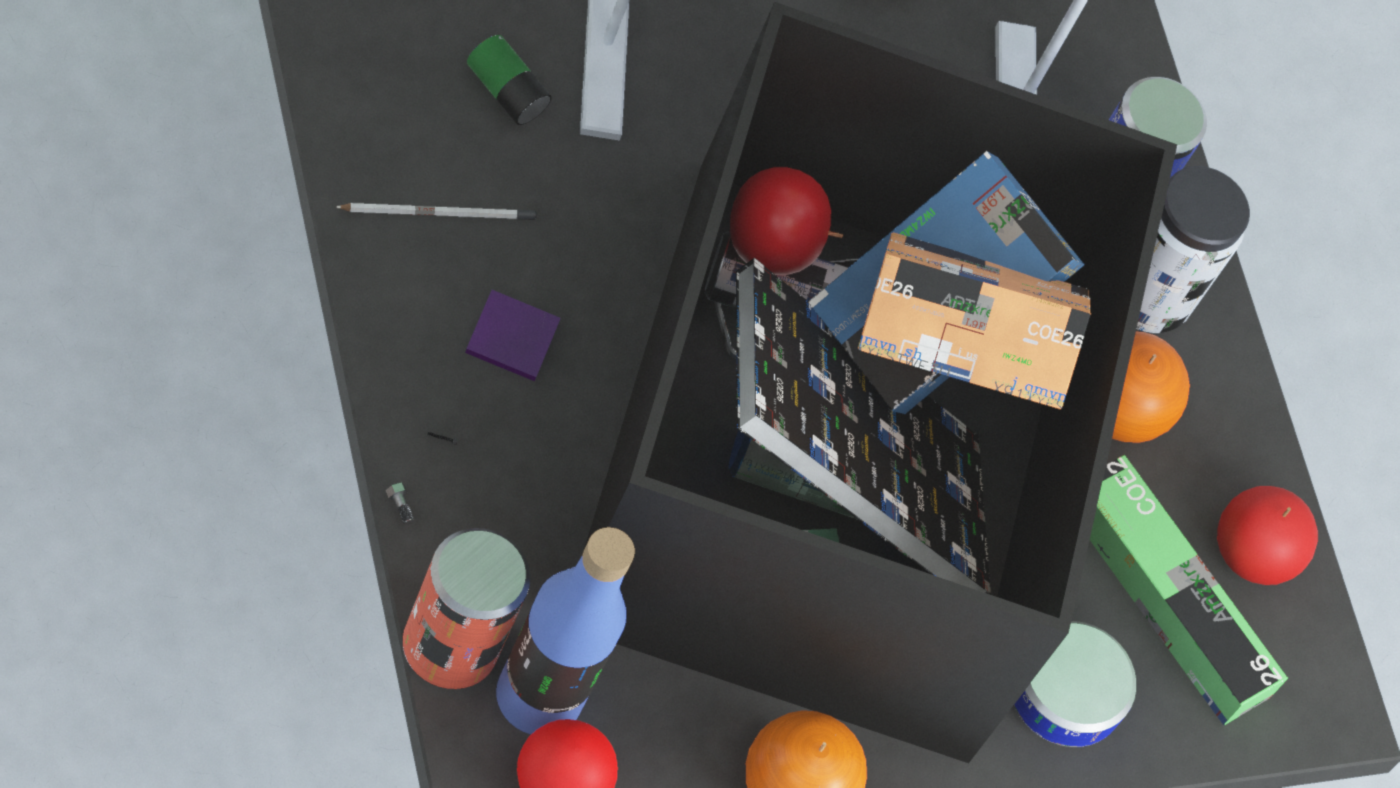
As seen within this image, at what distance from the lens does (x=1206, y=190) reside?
269.1cm

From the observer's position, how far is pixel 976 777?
2576mm

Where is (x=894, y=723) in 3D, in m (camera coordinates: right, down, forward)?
(0.134, 0.227, 2.557)

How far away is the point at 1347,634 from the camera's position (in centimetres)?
270.2

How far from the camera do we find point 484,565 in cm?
242.7

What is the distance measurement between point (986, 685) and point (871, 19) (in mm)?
621

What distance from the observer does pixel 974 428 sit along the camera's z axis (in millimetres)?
2706

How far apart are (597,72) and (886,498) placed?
0.455 m

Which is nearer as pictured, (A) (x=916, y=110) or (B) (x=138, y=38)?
(A) (x=916, y=110)

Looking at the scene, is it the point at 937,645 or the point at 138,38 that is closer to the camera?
the point at 937,645

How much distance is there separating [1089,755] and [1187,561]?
16.2 cm

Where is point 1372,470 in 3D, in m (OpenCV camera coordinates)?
(0.653, 0.074, 3.603)

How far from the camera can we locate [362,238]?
8.743 ft

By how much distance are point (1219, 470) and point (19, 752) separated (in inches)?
42.13

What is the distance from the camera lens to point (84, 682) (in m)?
3.188

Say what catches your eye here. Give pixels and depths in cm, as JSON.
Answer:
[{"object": "ball", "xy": [567, 757], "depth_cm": 243.8}, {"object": "pencil", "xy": [440, 211], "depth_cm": 268.3}]

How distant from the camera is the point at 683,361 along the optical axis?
2.676 m

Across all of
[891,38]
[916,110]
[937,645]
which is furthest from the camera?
[891,38]
